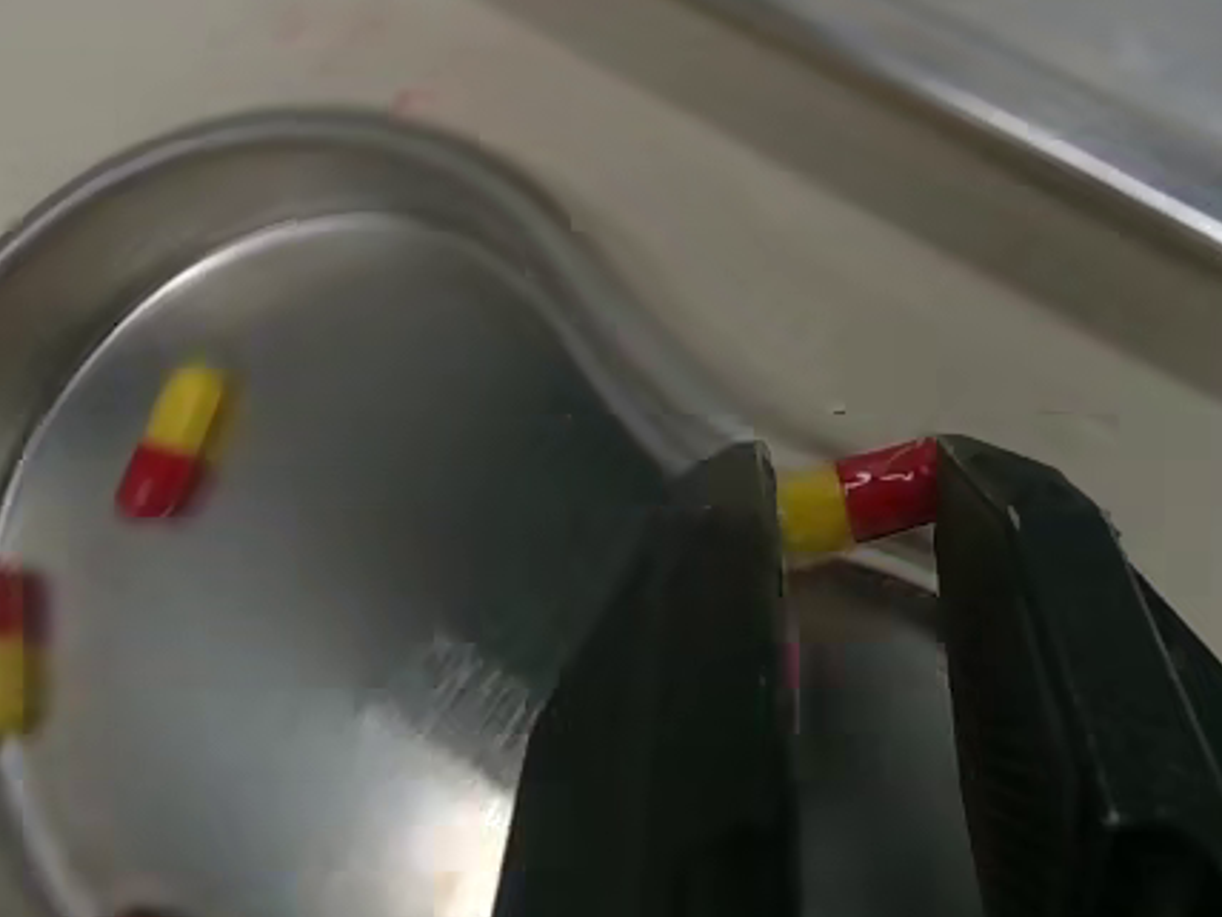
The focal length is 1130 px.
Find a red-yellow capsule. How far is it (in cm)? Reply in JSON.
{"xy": [167, 467], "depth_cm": 15.3}
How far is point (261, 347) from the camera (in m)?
0.159
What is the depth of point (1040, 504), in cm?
8.2
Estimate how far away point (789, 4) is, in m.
0.171
